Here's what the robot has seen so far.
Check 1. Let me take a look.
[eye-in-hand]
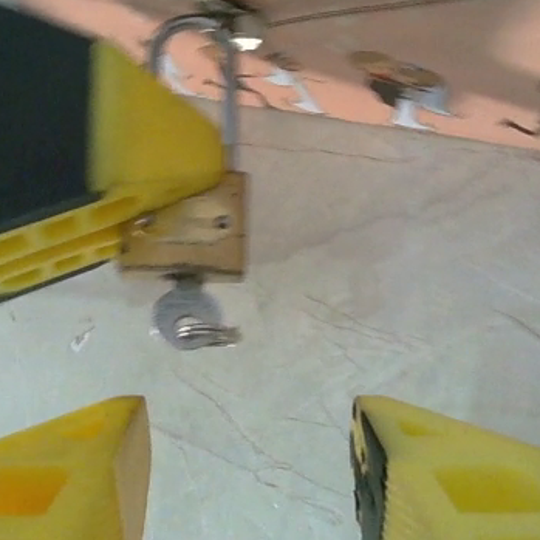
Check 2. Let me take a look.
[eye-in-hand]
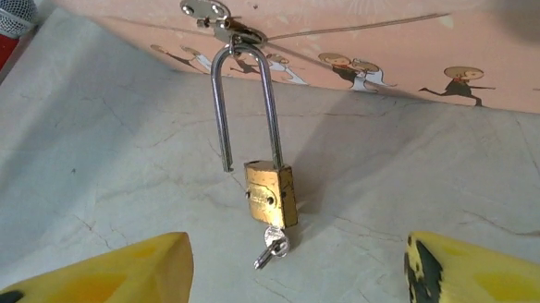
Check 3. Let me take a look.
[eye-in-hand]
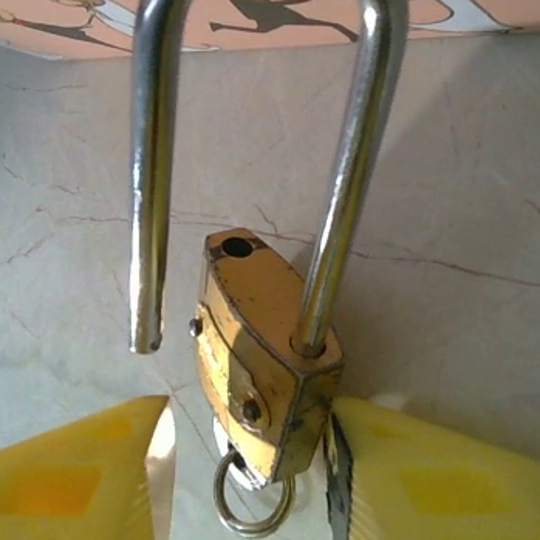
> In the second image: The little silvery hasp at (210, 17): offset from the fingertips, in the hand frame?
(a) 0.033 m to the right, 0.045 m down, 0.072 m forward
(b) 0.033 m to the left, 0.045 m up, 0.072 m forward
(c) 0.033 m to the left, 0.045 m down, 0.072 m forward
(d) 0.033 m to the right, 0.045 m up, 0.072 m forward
b
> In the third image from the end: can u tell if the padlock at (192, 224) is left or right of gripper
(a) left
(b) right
a
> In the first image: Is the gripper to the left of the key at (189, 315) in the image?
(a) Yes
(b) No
b
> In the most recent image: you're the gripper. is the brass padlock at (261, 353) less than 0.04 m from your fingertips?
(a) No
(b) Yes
b
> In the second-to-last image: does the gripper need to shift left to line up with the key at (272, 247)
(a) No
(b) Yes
b
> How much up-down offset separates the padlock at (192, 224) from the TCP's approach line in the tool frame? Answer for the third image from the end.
0.005 m up.
